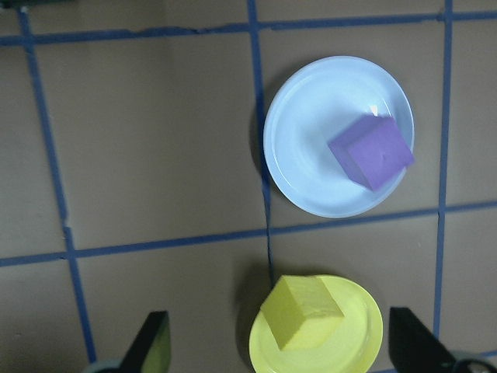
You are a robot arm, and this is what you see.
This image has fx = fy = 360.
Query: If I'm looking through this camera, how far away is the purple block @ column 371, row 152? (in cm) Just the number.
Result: 39.4
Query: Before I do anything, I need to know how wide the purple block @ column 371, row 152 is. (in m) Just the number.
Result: 0.079
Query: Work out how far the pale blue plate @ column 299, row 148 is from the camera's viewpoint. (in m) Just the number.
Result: 0.436
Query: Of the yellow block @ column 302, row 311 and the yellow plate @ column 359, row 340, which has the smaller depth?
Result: yellow block
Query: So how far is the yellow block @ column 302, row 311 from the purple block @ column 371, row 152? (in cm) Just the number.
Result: 19.2
